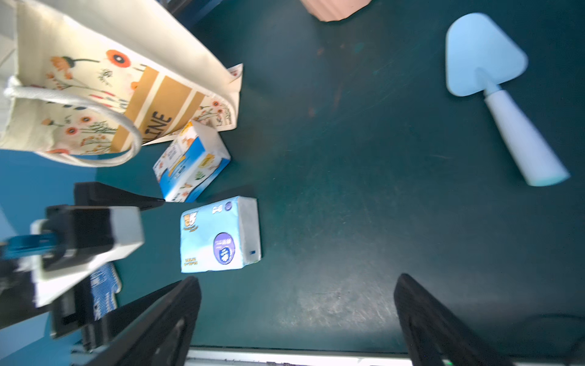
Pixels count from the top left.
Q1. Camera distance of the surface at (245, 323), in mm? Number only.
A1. 348

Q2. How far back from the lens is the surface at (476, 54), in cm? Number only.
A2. 25.0

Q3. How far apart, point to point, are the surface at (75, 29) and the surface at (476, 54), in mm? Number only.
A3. 488

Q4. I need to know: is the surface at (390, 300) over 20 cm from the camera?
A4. Yes.

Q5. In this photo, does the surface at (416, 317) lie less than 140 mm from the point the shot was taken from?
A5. Yes.

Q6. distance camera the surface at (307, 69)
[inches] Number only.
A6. 14.7

